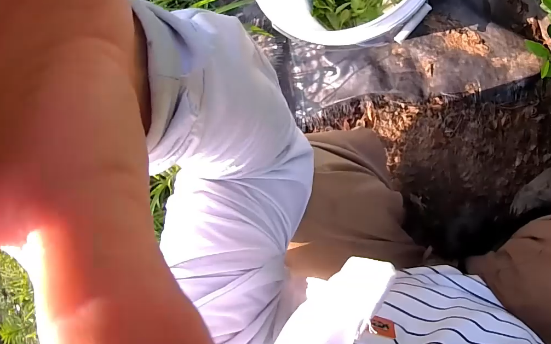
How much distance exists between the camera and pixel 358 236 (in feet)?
1.12

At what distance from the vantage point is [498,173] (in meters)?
0.55

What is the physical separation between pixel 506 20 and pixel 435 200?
0.40 meters

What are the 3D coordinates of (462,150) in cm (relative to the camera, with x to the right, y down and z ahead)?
(34.9, -3.6, 56.1)

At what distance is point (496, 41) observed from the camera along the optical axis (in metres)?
0.48

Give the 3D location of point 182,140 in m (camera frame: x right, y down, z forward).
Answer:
(-0.042, -0.013, 0.146)

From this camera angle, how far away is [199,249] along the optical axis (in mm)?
217

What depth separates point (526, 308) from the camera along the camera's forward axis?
0.29 m

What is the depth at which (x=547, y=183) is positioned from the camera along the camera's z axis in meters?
0.46

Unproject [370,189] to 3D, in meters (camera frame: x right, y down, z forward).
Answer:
(0.098, 0.019, 0.339)

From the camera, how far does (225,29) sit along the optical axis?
15.2 centimetres

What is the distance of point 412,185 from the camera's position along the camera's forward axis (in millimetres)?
613

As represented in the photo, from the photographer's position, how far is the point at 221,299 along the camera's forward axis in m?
0.21
